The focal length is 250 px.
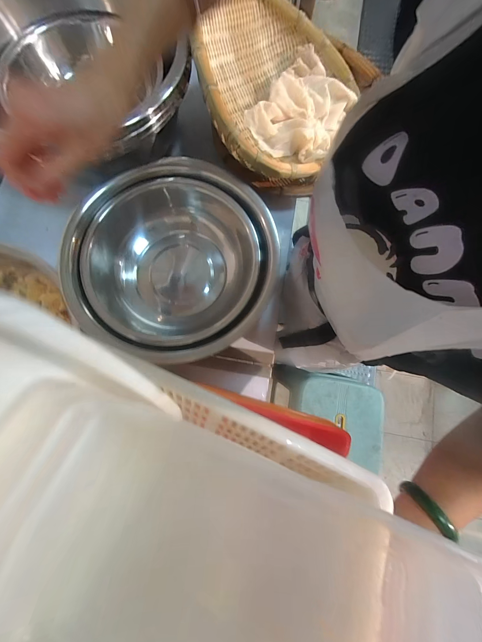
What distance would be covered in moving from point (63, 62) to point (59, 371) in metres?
0.64

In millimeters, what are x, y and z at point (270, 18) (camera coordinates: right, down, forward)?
(57, -586, 484)

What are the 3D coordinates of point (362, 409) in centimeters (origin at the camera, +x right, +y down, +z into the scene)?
(38.6, 28.1, 80.0)

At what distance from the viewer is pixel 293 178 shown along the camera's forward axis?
17.62 inches

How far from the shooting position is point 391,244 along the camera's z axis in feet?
0.63

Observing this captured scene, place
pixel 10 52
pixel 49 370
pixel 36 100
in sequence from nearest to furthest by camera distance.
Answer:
pixel 36 100 < pixel 49 370 < pixel 10 52

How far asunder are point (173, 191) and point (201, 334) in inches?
10.71

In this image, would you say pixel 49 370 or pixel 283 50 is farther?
pixel 283 50

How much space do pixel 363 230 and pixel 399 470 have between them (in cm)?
143.6

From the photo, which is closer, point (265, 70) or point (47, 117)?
point (47, 117)

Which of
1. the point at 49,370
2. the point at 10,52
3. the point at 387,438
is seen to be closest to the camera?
the point at 49,370

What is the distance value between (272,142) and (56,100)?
0.44m

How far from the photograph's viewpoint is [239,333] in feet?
1.33

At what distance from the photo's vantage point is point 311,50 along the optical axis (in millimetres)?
499

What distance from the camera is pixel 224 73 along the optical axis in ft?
1.59

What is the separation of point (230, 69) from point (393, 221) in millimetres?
538

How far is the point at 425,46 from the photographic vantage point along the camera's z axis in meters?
0.14

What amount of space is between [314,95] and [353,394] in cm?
78.8

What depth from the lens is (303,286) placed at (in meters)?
0.40

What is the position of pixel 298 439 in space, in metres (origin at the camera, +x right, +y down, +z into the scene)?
(0.063, 0.130, 0.274)

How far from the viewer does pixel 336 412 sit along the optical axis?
812 mm

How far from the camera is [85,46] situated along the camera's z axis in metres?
0.50

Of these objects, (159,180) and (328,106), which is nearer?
(159,180)
